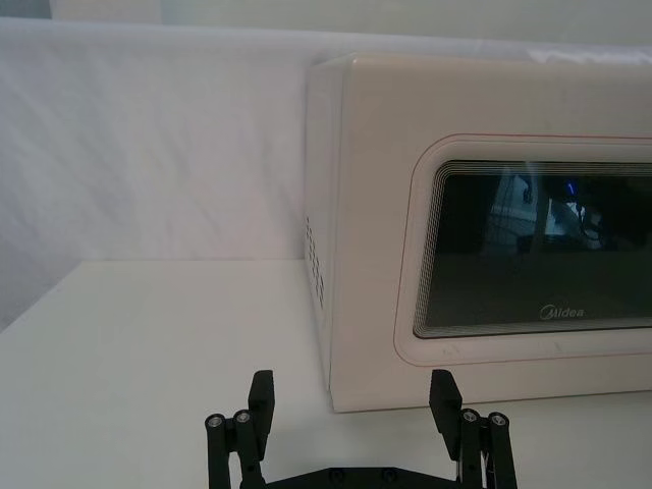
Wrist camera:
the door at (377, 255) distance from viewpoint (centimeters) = 24.5
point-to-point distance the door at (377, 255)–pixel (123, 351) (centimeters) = 27.3
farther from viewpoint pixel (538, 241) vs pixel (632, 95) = pixel (538, 241)
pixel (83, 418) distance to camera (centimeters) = 30.3
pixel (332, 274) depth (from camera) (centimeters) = 26.6
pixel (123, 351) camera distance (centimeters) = 37.5
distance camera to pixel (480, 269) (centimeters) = 26.6
